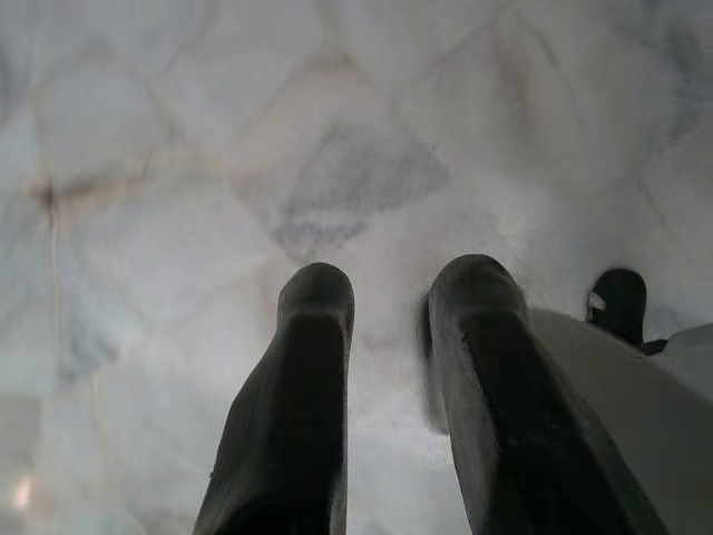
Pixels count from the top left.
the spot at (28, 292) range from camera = 69.2 cm
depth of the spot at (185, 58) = 63.2 cm
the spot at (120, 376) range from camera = 68.6 cm
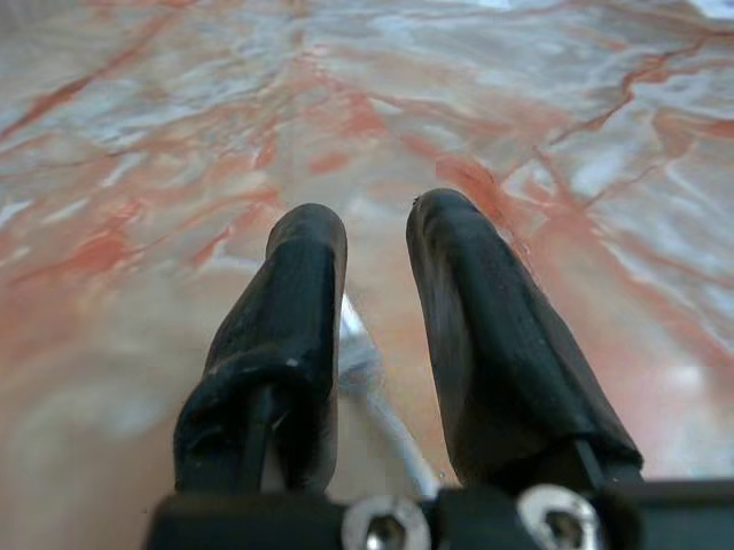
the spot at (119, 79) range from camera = 36.3 cm
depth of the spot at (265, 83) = 35.8 cm
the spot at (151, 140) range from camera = 29.2 cm
